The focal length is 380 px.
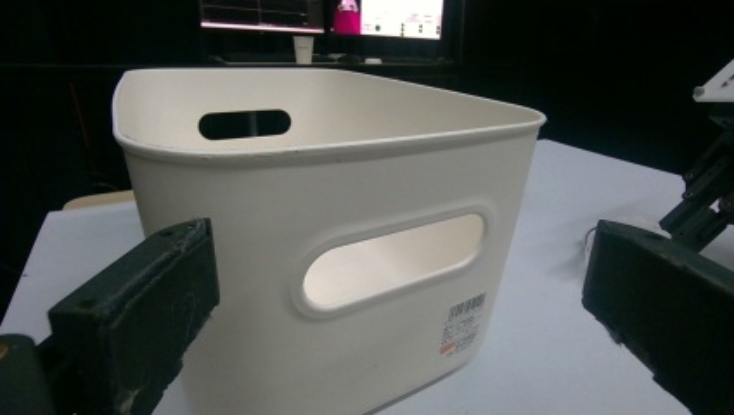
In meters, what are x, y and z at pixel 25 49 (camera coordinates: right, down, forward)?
(-1.106, -0.514, 1.209)

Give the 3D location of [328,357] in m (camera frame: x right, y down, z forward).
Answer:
(-0.016, 0.063, 0.157)

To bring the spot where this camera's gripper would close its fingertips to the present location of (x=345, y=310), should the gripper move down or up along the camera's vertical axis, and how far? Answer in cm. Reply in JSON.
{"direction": "down", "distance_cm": 3.3}

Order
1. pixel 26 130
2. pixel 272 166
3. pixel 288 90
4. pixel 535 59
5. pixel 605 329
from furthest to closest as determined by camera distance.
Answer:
pixel 535 59, pixel 26 130, pixel 288 90, pixel 605 329, pixel 272 166

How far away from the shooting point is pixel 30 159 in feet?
3.662

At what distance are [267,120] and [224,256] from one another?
5.511 ft

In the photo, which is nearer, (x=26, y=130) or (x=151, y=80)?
(x=151, y=80)

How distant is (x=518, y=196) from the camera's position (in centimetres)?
18.4

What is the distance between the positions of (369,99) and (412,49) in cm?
154.5

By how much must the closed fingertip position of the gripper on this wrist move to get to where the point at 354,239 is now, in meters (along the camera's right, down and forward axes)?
(-0.014, 0.004, 0.024)

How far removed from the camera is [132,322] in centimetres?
5.7

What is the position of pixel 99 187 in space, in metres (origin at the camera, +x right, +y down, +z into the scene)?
(-1.018, -0.077, 1.417)

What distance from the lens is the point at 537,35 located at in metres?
1.605

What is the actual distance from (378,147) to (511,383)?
0.174m

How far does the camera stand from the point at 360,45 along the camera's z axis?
5.431ft

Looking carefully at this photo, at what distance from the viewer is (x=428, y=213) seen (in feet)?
0.502

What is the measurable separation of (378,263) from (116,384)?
277mm

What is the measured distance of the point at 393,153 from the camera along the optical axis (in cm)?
12.9

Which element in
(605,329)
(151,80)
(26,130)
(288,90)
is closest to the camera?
(605,329)

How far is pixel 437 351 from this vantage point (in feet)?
0.662

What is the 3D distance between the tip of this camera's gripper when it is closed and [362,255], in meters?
0.228

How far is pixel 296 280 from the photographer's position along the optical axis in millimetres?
132

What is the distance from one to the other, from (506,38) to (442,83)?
41.3cm

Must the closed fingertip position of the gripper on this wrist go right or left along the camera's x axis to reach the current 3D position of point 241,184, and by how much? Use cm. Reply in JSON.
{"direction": "left", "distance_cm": 4.6}

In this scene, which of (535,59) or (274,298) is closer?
(274,298)

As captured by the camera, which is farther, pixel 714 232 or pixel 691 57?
pixel 691 57

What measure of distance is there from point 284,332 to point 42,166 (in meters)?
1.418
